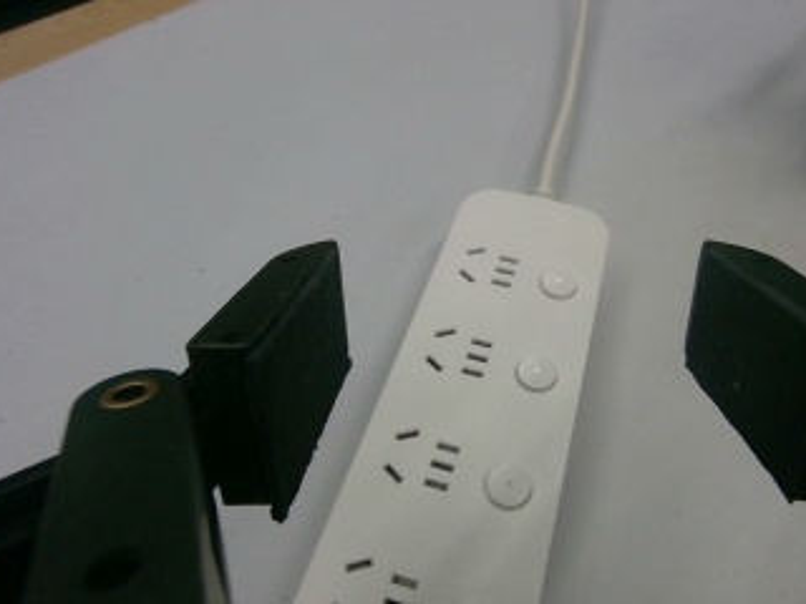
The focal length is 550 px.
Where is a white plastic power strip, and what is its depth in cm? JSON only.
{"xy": [442, 519], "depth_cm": 17.0}
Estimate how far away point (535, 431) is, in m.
0.187
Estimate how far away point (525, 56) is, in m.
0.378
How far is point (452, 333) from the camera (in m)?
0.209
